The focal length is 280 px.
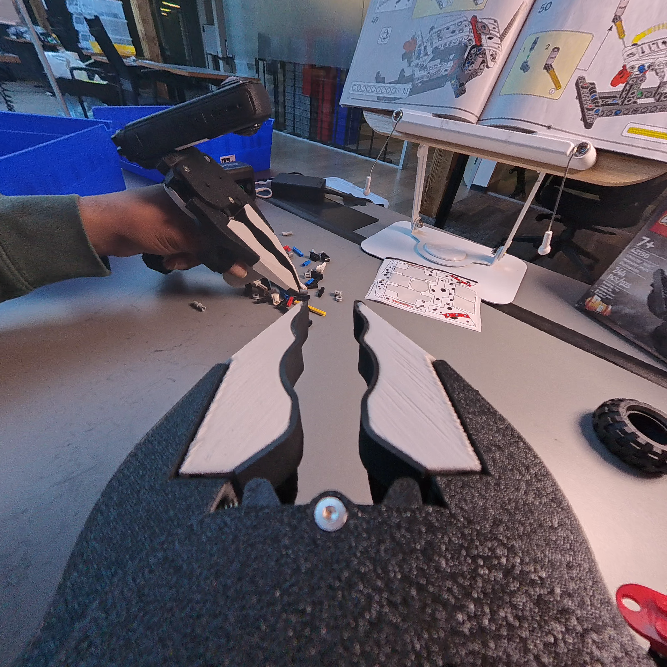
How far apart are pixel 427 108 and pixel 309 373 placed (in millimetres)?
323

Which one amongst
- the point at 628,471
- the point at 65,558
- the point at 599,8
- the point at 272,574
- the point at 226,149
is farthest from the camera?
the point at 226,149

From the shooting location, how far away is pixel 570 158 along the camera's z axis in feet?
0.836

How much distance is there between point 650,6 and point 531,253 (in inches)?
91.32

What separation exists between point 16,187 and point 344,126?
5063mm

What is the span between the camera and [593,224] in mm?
1643

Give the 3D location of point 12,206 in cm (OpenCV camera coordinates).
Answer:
(-24.9, -9.9, 21.7)

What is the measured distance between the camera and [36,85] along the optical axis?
3.263 metres

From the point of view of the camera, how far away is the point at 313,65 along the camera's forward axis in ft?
13.211

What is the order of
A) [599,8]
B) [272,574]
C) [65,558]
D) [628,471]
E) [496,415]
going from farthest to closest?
1. [599,8]
2. [628,471]
3. [65,558]
4. [496,415]
5. [272,574]

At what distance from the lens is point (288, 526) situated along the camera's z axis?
0.164 feet

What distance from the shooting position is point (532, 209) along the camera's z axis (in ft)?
9.699

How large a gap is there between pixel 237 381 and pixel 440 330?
266mm

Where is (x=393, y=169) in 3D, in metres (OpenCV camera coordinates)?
(0.786, -2.168, 3.711)

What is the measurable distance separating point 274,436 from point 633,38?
0.407 metres

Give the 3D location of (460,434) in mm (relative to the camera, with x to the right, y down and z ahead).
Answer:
(32, 25, 71)

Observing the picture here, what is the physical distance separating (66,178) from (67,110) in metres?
2.212

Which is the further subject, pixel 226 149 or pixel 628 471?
pixel 226 149

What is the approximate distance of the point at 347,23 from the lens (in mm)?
3483

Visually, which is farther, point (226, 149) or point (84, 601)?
point (226, 149)

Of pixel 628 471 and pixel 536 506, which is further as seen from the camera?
pixel 628 471

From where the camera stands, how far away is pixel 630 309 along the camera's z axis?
1.030 feet

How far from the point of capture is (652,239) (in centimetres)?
28.9
